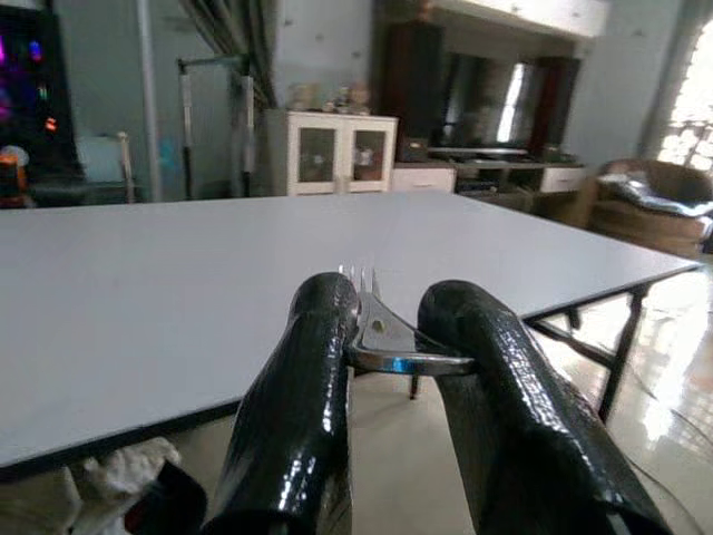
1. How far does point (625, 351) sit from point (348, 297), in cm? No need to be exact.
approximately 99 cm
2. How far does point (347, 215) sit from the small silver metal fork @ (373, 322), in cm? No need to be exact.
approximately 87 cm
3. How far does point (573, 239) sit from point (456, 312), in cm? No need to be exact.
approximately 94 cm
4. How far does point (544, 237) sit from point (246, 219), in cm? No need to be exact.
approximately 59 cm
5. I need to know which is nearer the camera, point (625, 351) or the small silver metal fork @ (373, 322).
the small silver metal fork @ (373, 322)
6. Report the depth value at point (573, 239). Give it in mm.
approximately 926 mm
